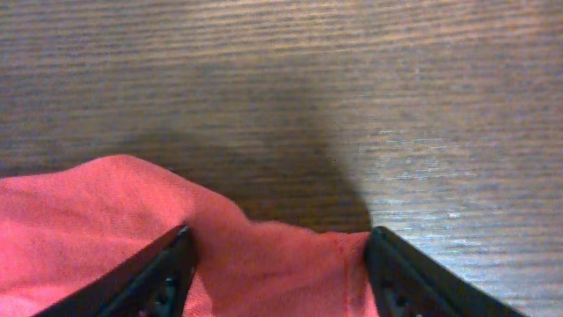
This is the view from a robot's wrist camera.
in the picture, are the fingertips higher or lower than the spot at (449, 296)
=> higher
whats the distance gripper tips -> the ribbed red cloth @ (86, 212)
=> around 0.068 m
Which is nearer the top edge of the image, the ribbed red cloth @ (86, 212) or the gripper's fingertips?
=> the ribbed red cloth @ (86, 212)
